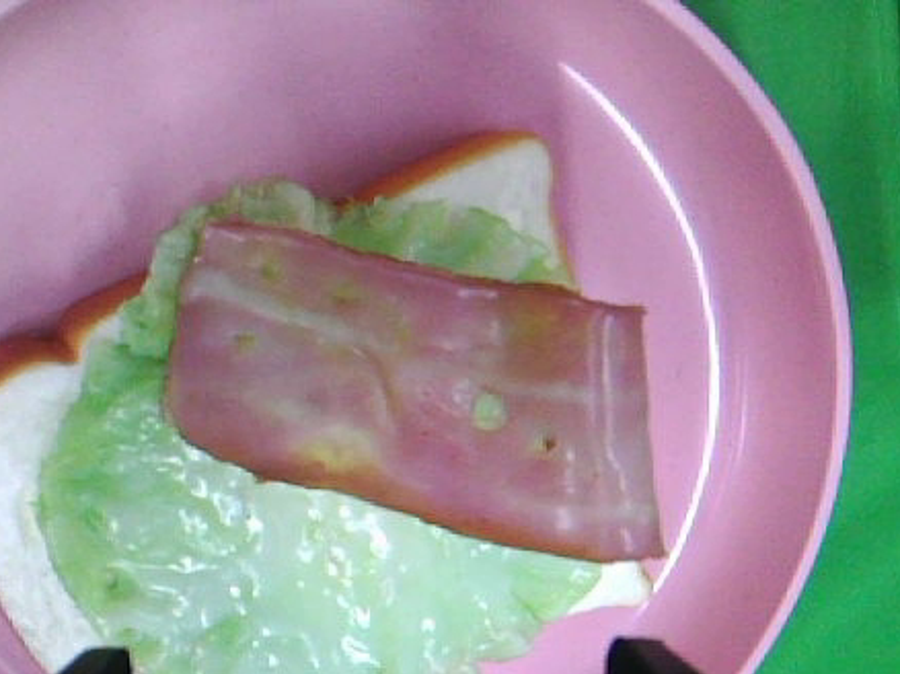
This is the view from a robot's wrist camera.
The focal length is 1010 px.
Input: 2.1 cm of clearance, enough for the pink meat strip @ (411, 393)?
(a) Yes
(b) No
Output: (b)
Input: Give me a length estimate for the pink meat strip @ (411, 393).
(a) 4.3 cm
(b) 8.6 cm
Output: (b)
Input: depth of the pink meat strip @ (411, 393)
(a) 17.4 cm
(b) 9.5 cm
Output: (a)
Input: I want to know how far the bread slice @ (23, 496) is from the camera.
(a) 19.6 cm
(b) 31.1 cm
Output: (a)
